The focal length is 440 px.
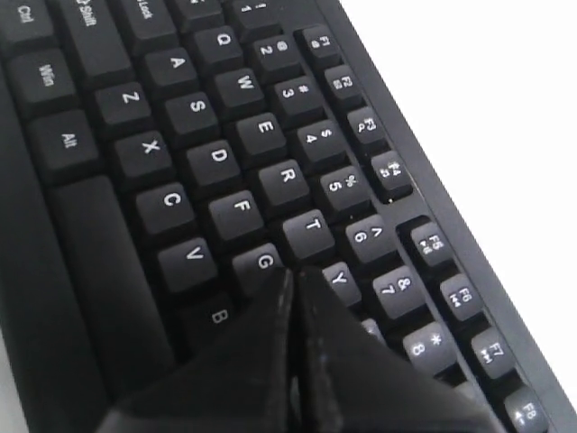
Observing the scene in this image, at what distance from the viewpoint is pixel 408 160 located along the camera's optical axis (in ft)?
0.531

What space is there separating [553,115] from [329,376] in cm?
21.0

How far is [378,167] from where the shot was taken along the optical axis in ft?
0.508

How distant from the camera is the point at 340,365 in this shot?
6.9cm

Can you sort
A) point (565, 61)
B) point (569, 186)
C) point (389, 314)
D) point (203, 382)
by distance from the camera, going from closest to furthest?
point (203, 382) < point (389, 314) < point (569, 186) < point (565, 61)

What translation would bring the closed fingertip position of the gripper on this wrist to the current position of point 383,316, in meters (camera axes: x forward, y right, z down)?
(0.017, 0.028, 0.002)

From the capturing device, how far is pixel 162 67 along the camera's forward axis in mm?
151

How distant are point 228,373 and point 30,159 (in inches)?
4.08

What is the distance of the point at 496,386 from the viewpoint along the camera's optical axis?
0.136 meters

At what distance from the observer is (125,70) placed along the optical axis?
148 millimetres

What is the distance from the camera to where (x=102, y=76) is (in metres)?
0.146

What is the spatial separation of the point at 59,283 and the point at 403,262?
103mm

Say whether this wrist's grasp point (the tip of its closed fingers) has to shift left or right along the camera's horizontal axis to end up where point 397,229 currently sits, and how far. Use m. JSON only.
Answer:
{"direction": "right", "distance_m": 0.036}

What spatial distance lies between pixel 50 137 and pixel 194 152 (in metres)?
0.043

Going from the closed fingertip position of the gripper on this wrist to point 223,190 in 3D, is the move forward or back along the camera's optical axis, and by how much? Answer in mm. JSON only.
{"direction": "forward", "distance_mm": 22}

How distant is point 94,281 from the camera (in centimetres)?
12.4

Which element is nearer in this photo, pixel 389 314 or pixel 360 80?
pixel 389 314

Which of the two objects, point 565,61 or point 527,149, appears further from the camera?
point 565,61

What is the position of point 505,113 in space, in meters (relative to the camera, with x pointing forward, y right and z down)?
(0.213, 0.103, -0.040)

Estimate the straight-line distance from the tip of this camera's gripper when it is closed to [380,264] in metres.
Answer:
0.039

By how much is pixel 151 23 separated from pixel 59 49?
0.031 metres

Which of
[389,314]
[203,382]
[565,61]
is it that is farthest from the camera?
[565,61]

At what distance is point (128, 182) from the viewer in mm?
135

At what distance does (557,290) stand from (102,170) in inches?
7.15

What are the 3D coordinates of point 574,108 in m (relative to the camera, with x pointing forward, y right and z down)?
(0.226, 0.145, -0.045)

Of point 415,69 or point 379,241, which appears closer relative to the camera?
point 379,241

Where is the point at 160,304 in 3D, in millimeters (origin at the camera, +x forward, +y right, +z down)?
(127, -36, 30)
